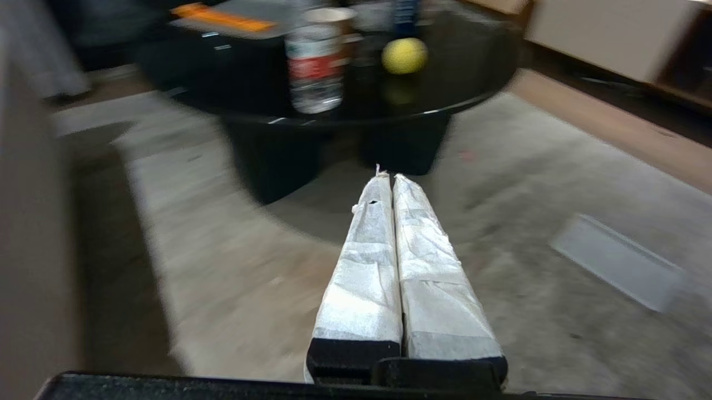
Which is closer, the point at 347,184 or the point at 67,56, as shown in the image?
the point at 347,184

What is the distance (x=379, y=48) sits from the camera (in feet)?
2.653

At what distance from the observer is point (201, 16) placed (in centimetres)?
91.5

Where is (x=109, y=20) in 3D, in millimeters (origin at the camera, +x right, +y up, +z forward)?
(-1061, 815, 1541)

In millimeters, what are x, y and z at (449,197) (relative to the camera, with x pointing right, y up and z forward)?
(285, 31, 1079)

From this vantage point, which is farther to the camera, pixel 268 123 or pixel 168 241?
pixel 168 241

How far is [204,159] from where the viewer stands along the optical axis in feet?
3.919

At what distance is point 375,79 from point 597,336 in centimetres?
72.0

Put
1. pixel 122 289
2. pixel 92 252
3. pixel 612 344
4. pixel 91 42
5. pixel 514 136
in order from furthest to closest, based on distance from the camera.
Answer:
pixel 91 42, pixel 514 136, pixel 92 252, pixel 122 289, pixel 612 344

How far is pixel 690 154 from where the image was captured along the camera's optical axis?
127.9 cm

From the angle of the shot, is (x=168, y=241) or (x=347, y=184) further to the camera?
(x=347, y=184)

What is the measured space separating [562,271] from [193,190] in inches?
41.13

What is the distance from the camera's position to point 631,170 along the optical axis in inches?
47.05

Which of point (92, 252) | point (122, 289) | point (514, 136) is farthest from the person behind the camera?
point (514, 136)

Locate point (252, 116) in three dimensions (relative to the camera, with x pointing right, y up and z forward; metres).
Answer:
(-0.167, 0.149, 0.584)

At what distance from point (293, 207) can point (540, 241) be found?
0.684 meters

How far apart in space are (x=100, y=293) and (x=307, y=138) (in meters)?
0.620

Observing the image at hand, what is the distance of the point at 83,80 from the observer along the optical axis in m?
1.500

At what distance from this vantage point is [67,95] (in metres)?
1.470

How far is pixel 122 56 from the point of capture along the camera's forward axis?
166.2 cm

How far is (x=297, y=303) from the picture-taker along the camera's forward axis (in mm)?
820

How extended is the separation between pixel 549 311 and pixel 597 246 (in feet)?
0.910

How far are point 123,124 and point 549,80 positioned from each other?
72.68 inches
